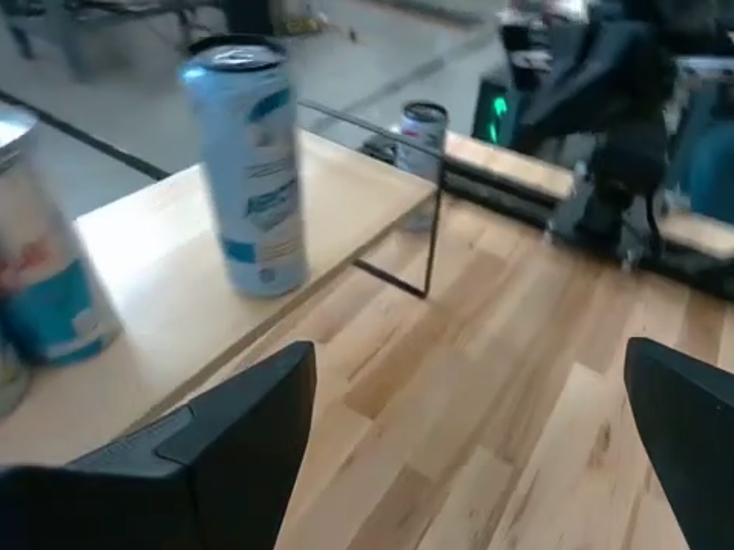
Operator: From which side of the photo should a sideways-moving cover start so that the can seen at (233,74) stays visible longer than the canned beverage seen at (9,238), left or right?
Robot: left
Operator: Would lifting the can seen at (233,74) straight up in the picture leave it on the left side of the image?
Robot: yes
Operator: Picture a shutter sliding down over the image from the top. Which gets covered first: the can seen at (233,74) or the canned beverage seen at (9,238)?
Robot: the can
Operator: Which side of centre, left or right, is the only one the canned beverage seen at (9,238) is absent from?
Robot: right
